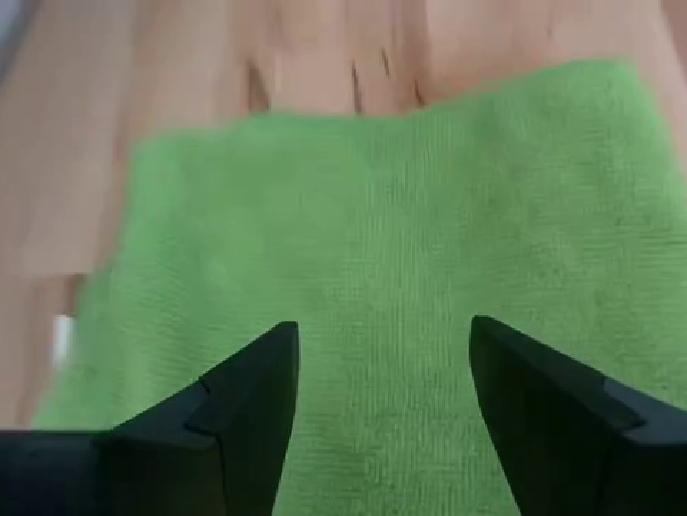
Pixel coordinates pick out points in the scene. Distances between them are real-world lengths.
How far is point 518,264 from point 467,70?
82mm

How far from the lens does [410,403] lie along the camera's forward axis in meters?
0.143

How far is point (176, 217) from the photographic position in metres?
0.180

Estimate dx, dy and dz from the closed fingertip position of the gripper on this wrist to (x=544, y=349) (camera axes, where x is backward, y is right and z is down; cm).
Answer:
(2.2, 2.8, -0.3)

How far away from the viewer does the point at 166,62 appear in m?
0.209

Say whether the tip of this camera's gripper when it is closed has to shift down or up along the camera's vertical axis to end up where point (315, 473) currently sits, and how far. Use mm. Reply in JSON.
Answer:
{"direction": "down", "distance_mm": 45}

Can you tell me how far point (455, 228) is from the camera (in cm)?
16.0

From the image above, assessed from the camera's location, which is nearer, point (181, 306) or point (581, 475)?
point (581, 475)

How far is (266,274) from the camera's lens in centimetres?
16.5

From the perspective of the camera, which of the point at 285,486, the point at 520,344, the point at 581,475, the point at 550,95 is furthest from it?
the point at 550,95

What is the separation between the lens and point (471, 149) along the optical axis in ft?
0.559

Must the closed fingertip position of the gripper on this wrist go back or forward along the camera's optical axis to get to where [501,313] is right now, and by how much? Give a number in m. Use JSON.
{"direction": "forward", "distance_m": 0.038}

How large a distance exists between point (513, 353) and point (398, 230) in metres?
0.085

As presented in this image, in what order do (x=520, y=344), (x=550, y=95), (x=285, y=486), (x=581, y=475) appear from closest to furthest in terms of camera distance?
1. (x=581, y=475)
2. (x=520, y=344)
3. (x=285, y=486)
4. (x=550, y=95)

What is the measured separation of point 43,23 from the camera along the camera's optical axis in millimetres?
232

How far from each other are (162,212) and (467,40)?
14.0 cm

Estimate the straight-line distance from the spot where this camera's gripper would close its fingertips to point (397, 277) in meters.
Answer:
0.051

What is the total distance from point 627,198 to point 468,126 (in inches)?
2.36

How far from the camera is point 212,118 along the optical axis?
0.194 m

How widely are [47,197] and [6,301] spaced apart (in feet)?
0.149

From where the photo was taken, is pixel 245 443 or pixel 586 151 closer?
pixel 245 443

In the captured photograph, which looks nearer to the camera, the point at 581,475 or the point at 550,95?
the point at 581,475

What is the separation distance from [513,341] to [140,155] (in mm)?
167

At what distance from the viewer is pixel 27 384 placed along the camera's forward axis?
16.5 cm

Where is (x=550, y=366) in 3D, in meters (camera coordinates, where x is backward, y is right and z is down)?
(-0.078, 0.035, 0.018)

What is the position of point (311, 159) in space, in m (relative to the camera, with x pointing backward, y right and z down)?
(-0.179, -0.012, -0.038)

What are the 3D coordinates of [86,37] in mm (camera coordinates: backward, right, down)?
(-223, -124, -106)
